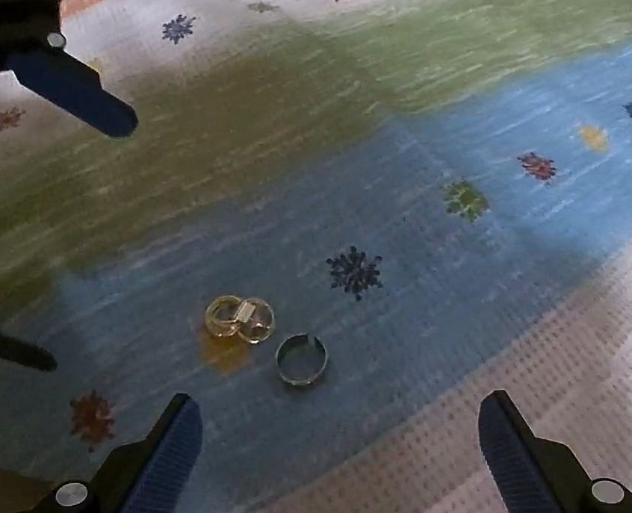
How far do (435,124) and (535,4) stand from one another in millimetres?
186

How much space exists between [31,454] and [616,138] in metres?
0.33

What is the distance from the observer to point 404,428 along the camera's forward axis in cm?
14.8

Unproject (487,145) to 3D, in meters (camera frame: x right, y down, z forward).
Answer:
(0.085, -0.057, 0.214)

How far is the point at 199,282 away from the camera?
175 millimetres

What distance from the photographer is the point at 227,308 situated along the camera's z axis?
17.1 cm

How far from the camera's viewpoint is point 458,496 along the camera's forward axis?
135 millimetres

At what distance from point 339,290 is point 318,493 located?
75 millimetres

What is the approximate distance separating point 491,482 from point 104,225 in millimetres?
184

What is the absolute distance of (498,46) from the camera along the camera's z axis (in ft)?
0.84

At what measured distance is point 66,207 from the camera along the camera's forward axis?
0.616ft

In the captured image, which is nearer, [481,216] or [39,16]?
[39,16]

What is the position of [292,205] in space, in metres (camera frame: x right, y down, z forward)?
(-0.010, -0.021, 0.193)

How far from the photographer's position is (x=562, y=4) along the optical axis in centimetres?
29.8

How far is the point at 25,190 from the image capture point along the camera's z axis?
7.56 inches

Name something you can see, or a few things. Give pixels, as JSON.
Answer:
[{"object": "silver open-band ring", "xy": [300, 361]}]

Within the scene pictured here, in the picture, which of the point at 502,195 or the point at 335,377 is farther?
the point at 502,195

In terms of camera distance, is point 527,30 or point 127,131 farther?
point 527,30
